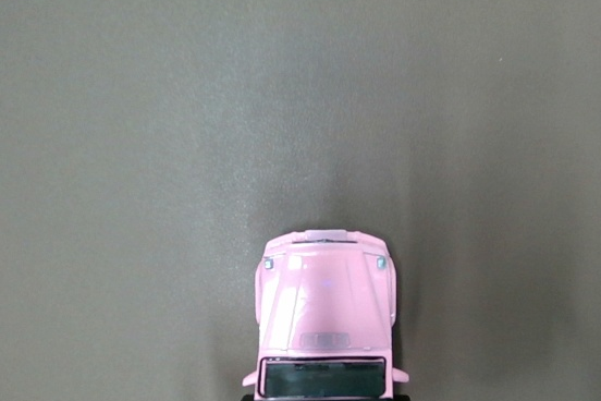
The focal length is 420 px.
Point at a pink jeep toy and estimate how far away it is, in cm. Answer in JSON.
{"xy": [324, 281], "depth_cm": 14.1}
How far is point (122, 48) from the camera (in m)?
0.166
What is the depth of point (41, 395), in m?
0.177
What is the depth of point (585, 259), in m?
0.176
